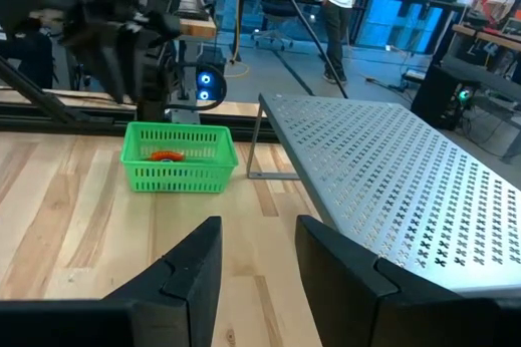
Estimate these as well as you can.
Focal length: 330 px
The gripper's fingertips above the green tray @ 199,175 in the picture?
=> No.
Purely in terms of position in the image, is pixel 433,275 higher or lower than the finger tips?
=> Pixel 433,275 is lower in the image.
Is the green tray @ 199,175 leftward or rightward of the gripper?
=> left
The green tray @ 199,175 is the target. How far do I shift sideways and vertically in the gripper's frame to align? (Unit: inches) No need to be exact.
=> The gripper should go 2 in to the left and 4 in down.
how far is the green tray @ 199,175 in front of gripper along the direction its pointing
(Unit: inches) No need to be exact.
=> About 13 in, forward only.
